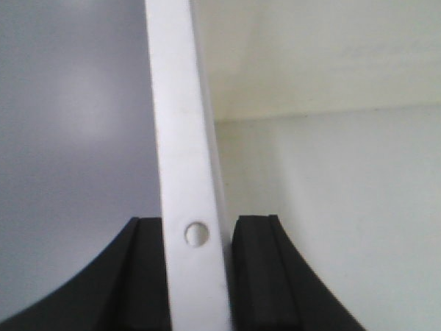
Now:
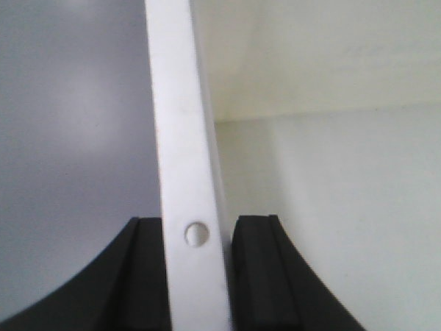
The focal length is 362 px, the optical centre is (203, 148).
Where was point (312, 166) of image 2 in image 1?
[299, 143]
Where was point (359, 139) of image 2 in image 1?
[343, 118]
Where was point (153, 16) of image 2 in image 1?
moved
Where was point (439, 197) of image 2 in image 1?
[419, 172]
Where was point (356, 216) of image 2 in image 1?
[340, 188]
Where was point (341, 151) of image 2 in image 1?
[327, 129]
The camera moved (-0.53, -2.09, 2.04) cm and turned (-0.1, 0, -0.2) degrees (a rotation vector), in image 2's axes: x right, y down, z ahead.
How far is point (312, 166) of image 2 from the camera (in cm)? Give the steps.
In image 1: (299, 143)
Lens distortion: small
With the camera's turn undone = (299, 143) rotated by (0.1, 0, 0.2) degrees = (299, 143)
Disparity in y = 143 - 166 = -23 px
Pixels from centre = 143 - 148 = -5 px
Depth = (focal length * move down - pixels from centre * move ahead) / disparity = (362 * (-2.09) - (-5) * 2.04) / (-23) = (-756.58 - (-10.2)) / (-23) = -746.38 / (-23) = 32.5 cm
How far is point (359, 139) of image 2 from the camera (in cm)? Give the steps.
In image 1: (343, 118)
Lens distortion: small
With the camera's turn undone = (343, 118) rotated by (0.1, 0, 0.2) degrees = (343, 118)
Disparity in y = 118 - 139 = -21 px
Pixels from centre = 118 - 148 = -30 px
Depth = (focal length * move down - pixels from centre * move ahead) / disparity = (362 * (-2.09) - (-30) * 2.04) / (-21) = (-756.58 - (-61.2)) / (-21) = -695.38 / (-21) = 33.1 cm
